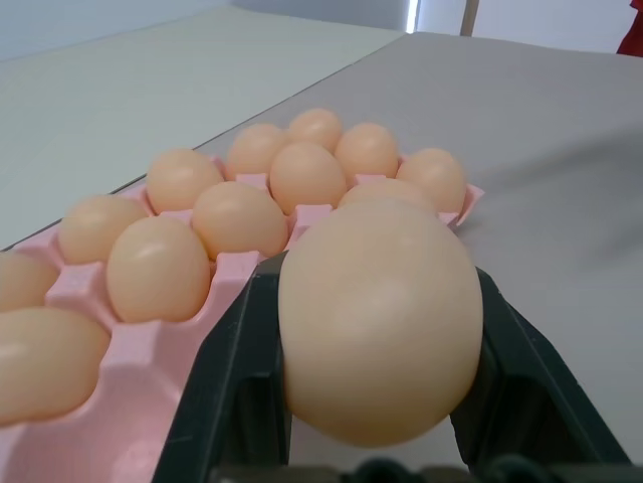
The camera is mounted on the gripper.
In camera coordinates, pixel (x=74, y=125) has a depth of 346mm.
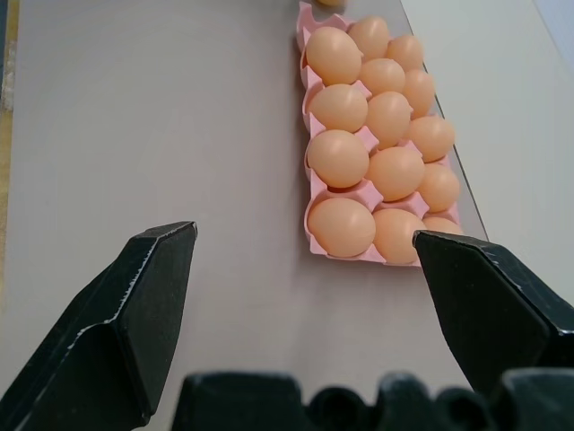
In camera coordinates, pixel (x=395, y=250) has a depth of 234mm.
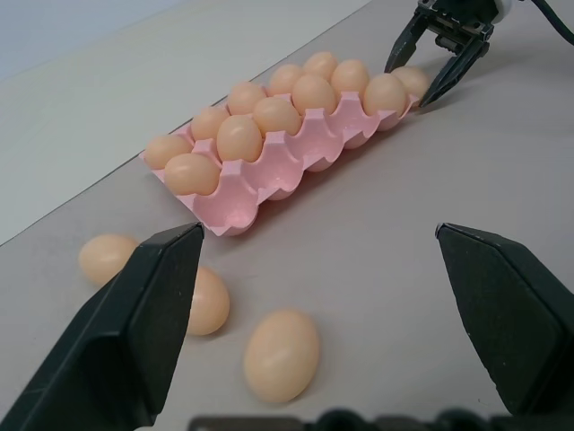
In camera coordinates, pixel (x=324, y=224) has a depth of 268mm.
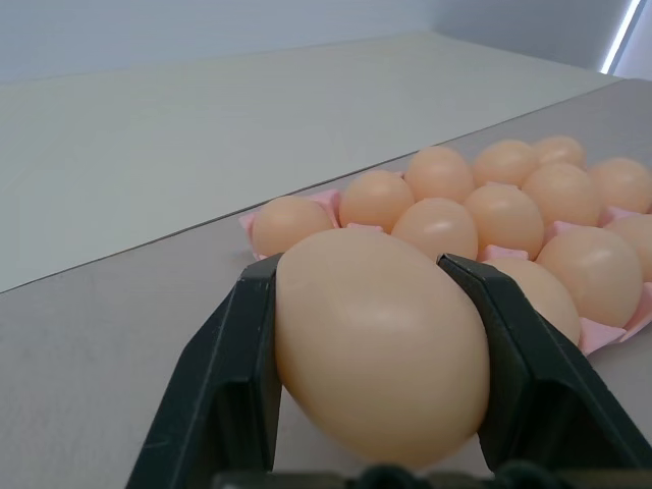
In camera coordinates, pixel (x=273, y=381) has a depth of 71mm.
